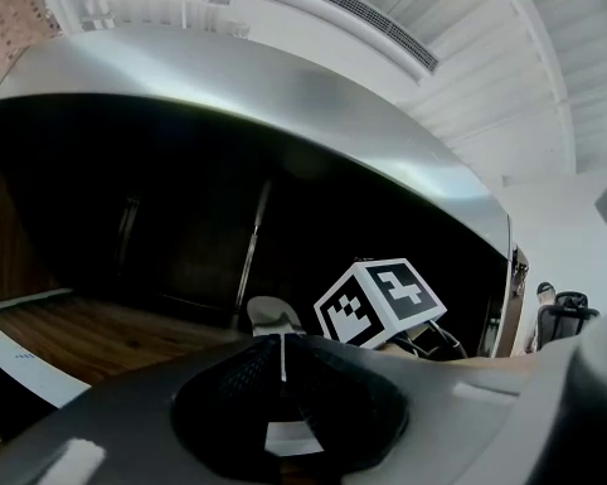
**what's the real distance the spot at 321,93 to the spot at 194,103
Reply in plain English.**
A string stretched from the spot at 321,93 to the spot at 194,103 would measure 8.3cm.

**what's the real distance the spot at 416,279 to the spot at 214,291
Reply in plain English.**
A string stretched from the spot at 416,279 to the spot at 214,291 would measure 46.9cm.

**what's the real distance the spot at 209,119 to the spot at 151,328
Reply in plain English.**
A string stretched from the spot at 209,119 to the spot at 151,328 would measure 31.5cm.

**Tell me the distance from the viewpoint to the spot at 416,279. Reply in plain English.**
The spot at 416,279 appears at a camera distance of 16.3cm.

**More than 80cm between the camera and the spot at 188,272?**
Nope.

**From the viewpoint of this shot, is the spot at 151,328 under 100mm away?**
Nope.

